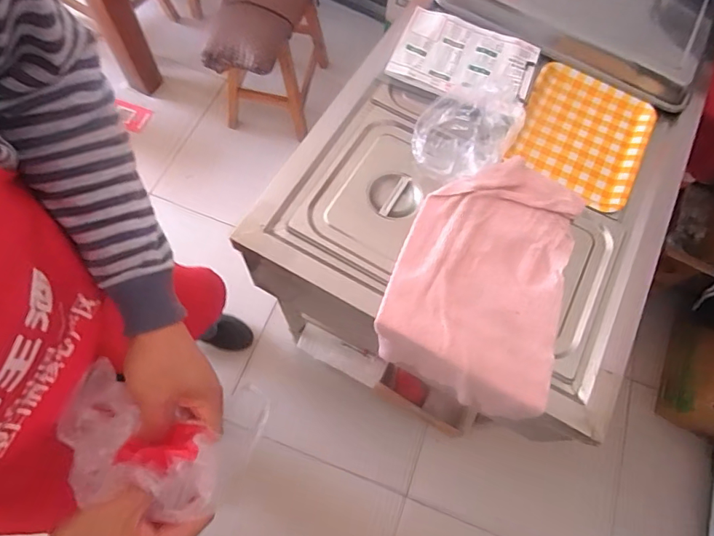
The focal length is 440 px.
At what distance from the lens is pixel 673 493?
1.399 meters

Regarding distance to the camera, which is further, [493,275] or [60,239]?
[493,275]

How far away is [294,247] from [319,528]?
3.159ft

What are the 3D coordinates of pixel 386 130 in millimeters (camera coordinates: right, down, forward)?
(58, -268, 865)

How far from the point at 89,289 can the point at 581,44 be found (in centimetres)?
105.8

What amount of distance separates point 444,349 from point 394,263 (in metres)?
0.167

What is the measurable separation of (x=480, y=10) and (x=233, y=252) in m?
1.049

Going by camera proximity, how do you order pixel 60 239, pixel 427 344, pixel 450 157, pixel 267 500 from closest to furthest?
pixel 60 239 < pixel 427 344 < pixel 450 157 < pixel 267 500

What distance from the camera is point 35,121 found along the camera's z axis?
1.147 feet

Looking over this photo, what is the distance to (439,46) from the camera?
95.6cm

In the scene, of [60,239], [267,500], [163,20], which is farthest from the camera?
[163,20]

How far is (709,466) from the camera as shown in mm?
1427

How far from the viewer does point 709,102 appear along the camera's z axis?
3.855 ft

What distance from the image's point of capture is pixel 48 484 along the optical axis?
0.439 meters

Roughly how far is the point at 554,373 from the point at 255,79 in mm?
1404

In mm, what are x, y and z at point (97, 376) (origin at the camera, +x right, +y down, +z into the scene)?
(-240, 100, 411)

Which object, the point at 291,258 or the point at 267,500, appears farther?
the point at 267,500

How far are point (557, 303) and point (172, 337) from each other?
61.8cm

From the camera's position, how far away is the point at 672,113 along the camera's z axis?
0.946 metres

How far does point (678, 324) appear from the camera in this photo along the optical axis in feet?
4.748

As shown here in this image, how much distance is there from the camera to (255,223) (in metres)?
0.756

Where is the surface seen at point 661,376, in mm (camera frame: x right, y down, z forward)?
(1000, 357, 1458)

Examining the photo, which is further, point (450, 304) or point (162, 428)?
point (450, 304)
